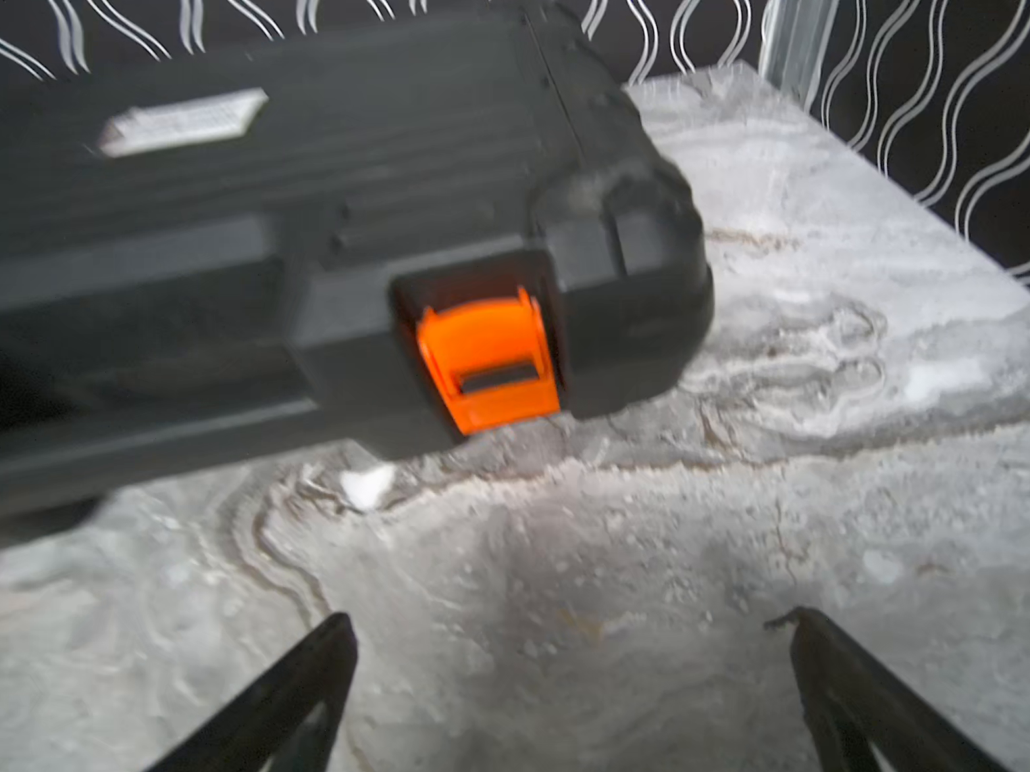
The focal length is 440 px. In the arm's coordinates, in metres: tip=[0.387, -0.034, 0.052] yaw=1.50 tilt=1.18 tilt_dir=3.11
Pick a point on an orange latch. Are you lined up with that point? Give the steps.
Orange latch: pixel (486, 361)
Spot straight below the gripper: (594, 677)
Offset right in the picture ≈ -0.030 m
Offset up in the picture ≈ 0.072 m
Picture right, in the arm's axes = (cos(yaw), sin(yaw)) = (cos(1.50), sin(1.50)) = (0.071, 0.997)
Picture up, in the arm's axes = (-sin(yaw), cos(yaw)) = (-0.997, 0.071)
Move = offset right × picture right + offset up × picture up = -0.030 × (0.071, 0.997) + 0.072 × (-0.997, 0.071) = (-0.074, -0.025) m
New position = tip + move = (0.387, -0.034) + (-0.074, -0.025) = (0.313, -0.059) m
Length of the move = √((-0.074)² + (-0.025)²) = 0.078 m
Lined up (within 0.02 m)? 0.078 ≥ 0.02, so no
